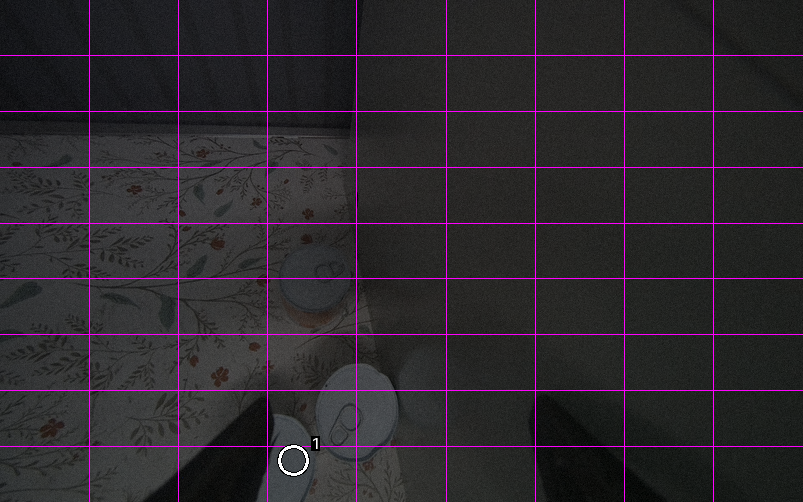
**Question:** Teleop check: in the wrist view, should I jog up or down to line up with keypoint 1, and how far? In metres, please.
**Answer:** Down: 0.158 meters.

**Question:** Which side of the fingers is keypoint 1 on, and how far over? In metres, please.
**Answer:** Left: 0.087 meters.

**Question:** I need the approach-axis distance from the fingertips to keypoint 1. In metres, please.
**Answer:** 0.073 meters.

